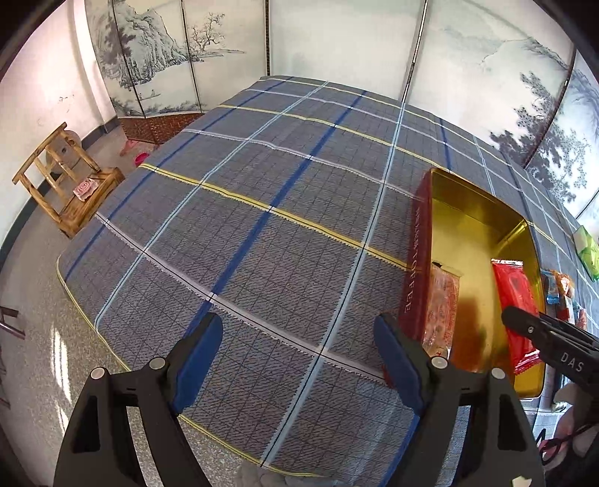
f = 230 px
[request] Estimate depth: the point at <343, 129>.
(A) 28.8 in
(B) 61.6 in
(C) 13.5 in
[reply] (C)
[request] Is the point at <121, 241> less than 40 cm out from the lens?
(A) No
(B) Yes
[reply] (B)
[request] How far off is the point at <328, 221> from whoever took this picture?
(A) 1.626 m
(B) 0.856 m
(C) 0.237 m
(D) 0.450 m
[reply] (C)
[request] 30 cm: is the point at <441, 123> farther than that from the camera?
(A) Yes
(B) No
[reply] (A)
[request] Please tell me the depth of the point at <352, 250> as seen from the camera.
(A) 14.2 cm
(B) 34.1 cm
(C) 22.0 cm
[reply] (C)
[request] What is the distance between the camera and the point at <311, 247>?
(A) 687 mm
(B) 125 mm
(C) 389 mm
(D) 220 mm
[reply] (D)
